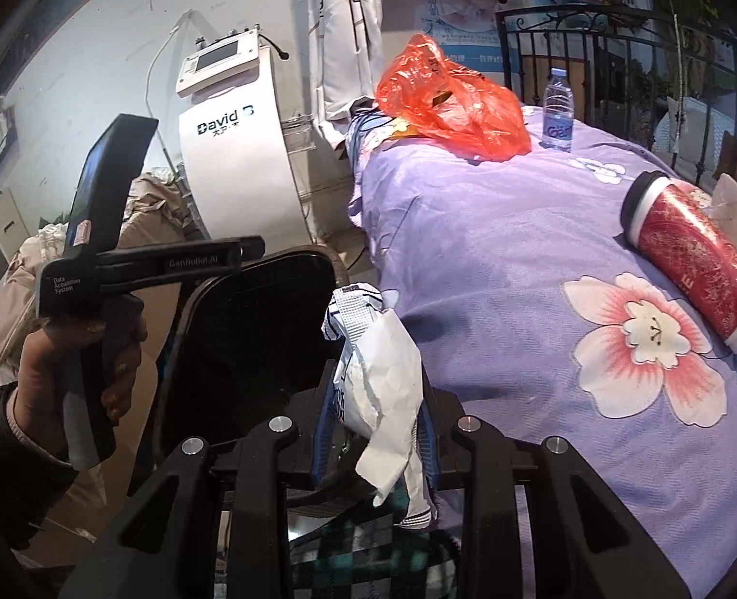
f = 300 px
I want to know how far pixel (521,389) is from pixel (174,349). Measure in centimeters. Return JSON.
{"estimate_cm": 33.8}

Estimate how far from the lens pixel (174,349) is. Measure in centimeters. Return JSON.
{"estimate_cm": 28.4}

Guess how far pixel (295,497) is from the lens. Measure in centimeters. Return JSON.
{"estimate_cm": 15.9}

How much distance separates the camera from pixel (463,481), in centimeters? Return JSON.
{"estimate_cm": 6.4}

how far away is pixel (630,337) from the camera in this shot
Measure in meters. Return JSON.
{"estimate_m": 0.136}

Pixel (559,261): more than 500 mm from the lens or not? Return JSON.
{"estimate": false}

